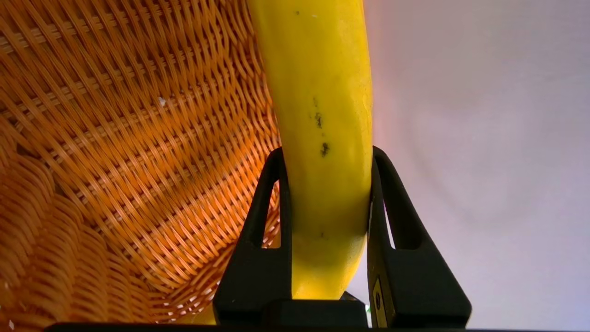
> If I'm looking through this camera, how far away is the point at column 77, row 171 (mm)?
148 mm
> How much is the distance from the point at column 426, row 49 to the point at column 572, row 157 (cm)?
10.1 cm
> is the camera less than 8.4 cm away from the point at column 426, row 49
no
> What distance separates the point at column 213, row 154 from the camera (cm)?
20.0 cm
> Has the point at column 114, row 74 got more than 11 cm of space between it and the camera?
yes
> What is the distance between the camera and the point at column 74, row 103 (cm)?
13.9 cm
